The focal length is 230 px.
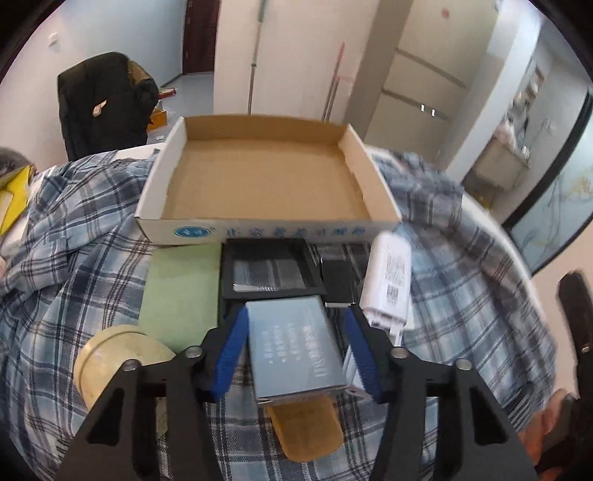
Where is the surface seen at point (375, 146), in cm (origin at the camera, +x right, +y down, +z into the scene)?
(46.0, -60.1, 116.8)

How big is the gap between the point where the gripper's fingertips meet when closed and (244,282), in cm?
7.0

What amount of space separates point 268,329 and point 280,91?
5.163 ft

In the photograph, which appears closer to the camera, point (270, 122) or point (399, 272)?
point (399, 272)

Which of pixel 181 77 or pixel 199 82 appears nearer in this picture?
pixel 199 82

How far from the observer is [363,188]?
0.880ft

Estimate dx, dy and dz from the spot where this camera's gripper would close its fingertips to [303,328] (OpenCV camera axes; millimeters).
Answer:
(4, 10, -6)

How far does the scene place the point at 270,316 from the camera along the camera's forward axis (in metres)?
0.129

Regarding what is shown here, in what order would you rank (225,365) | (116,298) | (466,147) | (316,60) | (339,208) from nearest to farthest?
(225,365) → (116,298) → (339,208) → (316,60) → (466,147)

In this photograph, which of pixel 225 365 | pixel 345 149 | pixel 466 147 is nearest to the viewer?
pixel 225 365

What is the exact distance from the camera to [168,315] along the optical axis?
0.148 meters

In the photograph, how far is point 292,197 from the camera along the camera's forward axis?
245 mm

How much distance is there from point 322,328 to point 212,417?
4.06 inches

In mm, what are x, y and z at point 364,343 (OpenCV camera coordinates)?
(28, 39, 86)

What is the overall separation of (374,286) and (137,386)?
0.158 m

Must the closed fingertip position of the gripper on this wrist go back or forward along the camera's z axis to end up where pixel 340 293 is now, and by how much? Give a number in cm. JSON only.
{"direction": "forward", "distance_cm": 3.3}

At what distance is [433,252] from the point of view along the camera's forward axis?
250mm

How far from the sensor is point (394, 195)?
278mm

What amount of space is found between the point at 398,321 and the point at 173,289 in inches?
6.90

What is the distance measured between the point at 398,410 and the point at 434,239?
272 mm

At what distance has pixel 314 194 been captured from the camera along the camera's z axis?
25.4 cm

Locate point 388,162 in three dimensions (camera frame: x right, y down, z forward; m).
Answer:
(0.160, -0.152, 0.352)

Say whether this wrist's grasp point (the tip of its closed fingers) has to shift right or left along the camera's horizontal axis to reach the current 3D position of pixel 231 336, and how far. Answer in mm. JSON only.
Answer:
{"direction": "left", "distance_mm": 27}

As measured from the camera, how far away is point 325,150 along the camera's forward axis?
0.308m

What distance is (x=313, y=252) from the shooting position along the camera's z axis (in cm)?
21.7

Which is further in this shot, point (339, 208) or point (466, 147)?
point (466, 147)

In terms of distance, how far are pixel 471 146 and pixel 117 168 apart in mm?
1865
